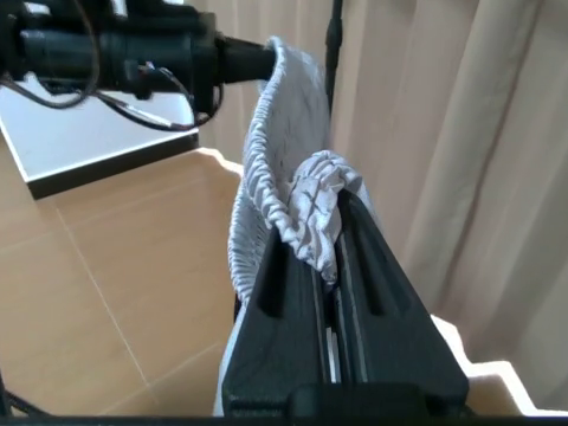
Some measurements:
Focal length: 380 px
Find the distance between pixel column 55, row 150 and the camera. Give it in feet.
5.4
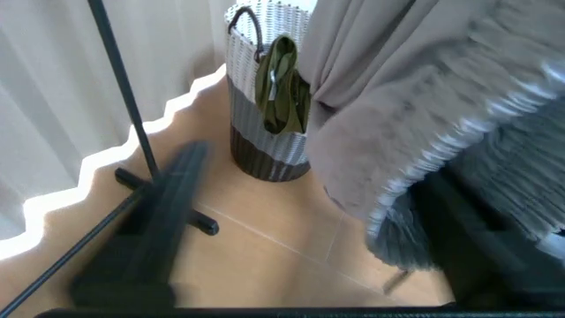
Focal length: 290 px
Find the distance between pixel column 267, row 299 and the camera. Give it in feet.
2.4
